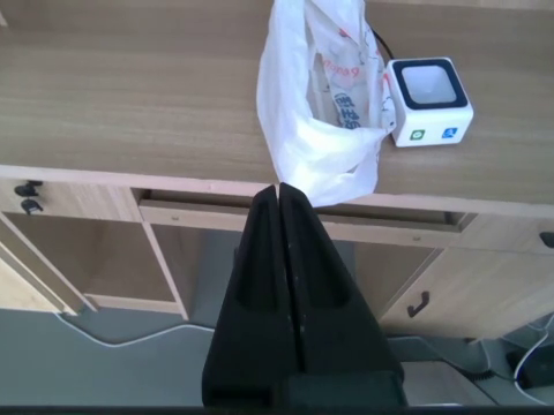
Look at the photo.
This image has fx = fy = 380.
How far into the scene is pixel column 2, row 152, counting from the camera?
49.9 centimetres
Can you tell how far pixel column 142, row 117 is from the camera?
55.7 centimetres
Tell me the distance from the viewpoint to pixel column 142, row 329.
111.4 centimetres
